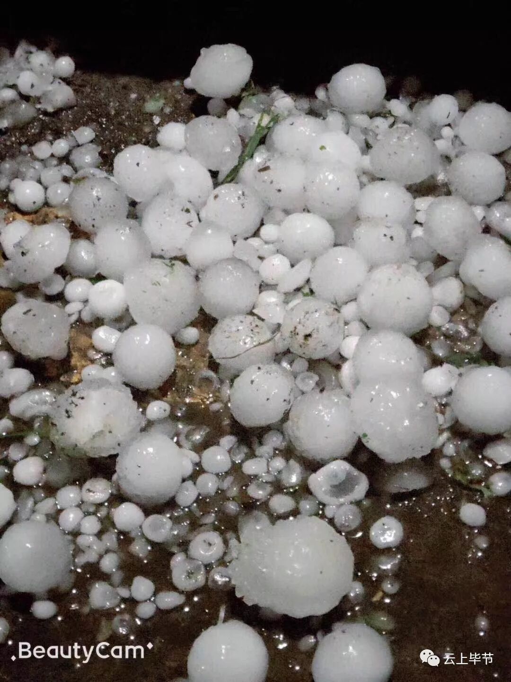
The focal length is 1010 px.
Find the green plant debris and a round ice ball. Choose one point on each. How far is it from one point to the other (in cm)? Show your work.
Green plant debris: at (251, 145), depth: about 48.1 cm
Round ice ball: at (292, 567), depth: about 37.8 cm
Gap across the image: about 17.9 cm
Depth gap = 48.1 - 37.8 = 10.3 cm
Straight-line distance = sqrt(gap across the image^2 + depth gap^2) = sqrt(17.9^2 + 10.3^2) = 20.7 cm
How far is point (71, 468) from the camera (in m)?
0.42
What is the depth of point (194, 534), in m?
0.41
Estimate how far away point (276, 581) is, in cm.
37.7
